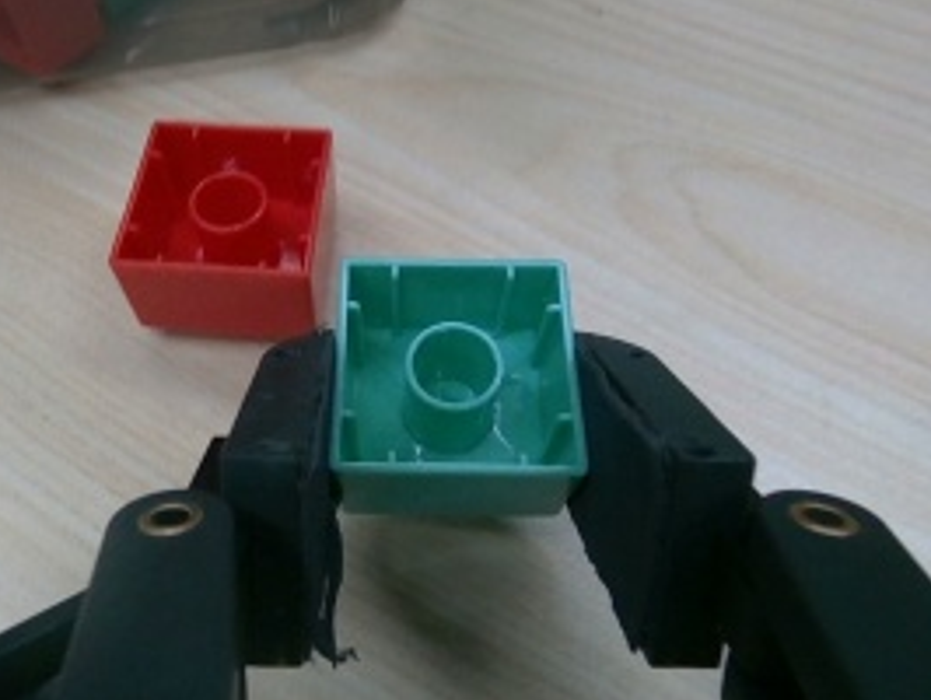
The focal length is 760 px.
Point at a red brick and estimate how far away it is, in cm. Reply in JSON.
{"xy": [225, 250], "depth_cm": 12.5}
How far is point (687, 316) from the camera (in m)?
0.142
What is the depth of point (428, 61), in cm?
17.7
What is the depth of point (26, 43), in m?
0.157
